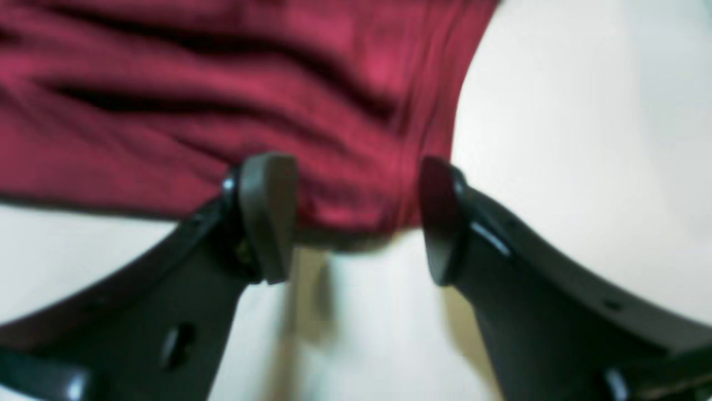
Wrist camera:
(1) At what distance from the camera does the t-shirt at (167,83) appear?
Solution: 14.4 cm
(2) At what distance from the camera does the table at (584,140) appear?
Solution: 17.8 cm
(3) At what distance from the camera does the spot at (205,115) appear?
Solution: 14.8 cm
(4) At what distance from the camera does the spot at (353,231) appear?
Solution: 13.9 cm
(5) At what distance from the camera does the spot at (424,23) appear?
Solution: 18.5 cm
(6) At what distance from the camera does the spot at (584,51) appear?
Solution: 20.5 cm
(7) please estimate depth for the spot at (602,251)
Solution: 15.4 cm
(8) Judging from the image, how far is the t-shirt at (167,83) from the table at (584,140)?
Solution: 22.6 cm
